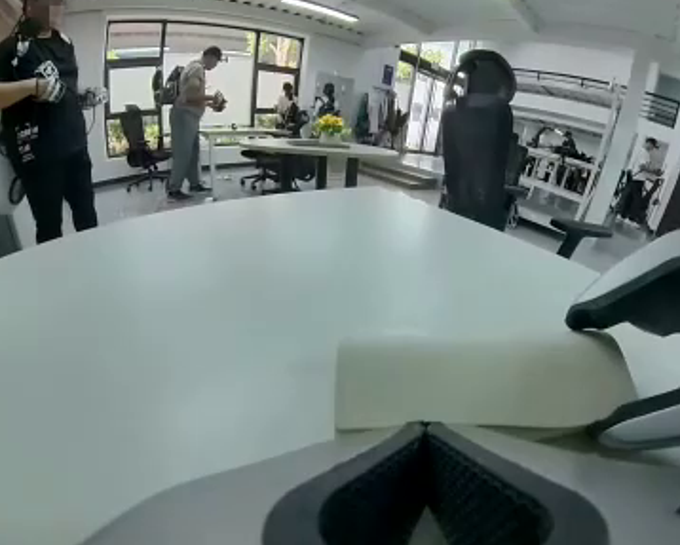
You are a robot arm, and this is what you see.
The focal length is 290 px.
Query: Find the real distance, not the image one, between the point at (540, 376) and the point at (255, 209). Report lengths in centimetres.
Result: 39.1 cm.
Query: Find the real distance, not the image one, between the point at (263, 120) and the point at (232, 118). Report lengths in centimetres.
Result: 59.1 cm.
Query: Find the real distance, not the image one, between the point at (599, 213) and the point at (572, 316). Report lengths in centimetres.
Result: 410.3 cm.
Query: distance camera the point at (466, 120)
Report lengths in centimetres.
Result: 76.0 cm.
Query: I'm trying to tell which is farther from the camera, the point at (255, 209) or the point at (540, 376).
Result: The point at (255, 209).
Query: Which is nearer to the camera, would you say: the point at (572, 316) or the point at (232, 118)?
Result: The point at (572, 316).
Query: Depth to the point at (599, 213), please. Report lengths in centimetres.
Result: 266.1 cm.
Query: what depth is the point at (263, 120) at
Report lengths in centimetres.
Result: 540.9 cm.
